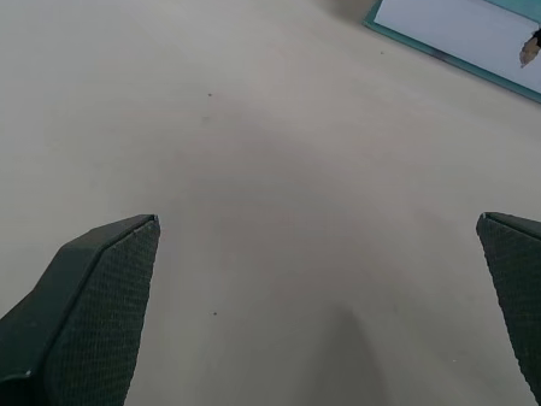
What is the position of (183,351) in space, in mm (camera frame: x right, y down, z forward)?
(-19, 32, 104)

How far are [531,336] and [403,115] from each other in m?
0.111

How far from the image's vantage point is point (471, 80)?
0.204 m

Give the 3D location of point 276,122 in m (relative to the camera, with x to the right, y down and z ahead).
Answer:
(0.002, -0.027, 0.157)

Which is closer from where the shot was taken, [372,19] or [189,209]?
[189,209]

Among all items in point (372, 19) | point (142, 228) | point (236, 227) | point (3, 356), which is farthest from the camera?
point (372, 19)

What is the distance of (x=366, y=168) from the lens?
15.1 centimetres

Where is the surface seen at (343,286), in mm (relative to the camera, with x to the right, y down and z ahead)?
(19, 21, 123)

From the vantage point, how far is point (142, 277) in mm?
91

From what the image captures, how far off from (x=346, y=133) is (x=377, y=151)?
0.012 m

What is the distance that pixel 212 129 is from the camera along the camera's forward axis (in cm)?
15.0

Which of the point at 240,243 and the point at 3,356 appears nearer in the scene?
the point at 3,356

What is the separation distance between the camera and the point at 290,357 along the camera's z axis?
0.110 metres

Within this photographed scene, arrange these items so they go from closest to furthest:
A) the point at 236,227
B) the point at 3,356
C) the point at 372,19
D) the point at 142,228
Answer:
the point at 3,356, the point at 142,228, the point at 236,227, the point at 372,19

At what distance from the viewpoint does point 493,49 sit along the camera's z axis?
202 millimetres

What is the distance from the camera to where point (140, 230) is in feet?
0.294

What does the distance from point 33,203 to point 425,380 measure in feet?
0.345

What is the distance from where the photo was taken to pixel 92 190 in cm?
12.6

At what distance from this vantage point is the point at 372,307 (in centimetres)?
12.0

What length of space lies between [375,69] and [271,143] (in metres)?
0.069

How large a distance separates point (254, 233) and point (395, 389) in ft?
0.169

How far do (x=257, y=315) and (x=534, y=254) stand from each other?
0.201ft

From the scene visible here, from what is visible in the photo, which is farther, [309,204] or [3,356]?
[309,204]
